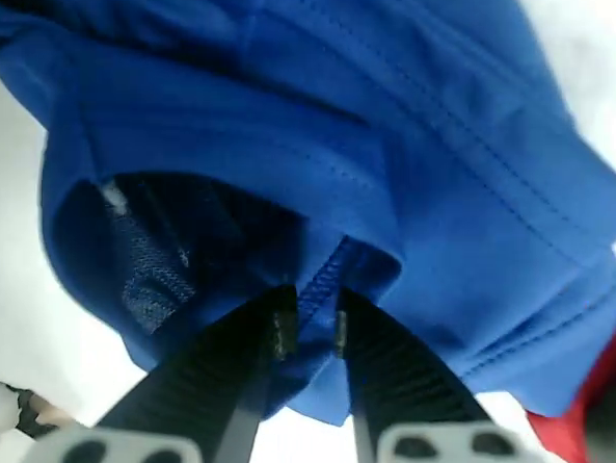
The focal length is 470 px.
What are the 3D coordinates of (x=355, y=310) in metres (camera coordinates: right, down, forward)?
(0.012, 0.020, 0.122)

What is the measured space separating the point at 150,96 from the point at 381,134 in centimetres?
5.7

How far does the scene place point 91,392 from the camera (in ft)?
0.720

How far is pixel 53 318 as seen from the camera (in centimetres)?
19.5

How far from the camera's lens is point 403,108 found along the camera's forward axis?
0.115 metres

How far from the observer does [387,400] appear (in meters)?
0.090

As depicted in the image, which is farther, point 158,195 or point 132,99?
point 158,195

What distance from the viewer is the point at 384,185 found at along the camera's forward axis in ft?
0.392

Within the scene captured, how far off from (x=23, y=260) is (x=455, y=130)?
6.34 inches

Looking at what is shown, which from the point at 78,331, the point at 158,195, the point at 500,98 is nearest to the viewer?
the point at 500,98

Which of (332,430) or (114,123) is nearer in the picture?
(114,123)

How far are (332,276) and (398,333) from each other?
1.22 inches

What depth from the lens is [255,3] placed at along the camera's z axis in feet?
0.362

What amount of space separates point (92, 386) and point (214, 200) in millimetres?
132

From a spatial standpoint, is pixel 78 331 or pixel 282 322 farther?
pixel 78 331

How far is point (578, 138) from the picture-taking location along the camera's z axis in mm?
110

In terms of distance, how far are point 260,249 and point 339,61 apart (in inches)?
2.28

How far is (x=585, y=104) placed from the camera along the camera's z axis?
111 millimetres

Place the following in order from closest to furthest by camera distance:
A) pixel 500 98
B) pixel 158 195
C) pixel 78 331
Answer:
pixel 500 98, pixel 158 195, pixel 78 331

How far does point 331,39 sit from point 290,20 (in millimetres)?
11

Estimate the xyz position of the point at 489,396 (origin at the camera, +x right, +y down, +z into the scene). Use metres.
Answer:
(0.066, 0.060, 0.173)

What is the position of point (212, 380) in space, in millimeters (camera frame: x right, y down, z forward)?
(-19, 29, 94)

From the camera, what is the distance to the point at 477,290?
0.421 feet
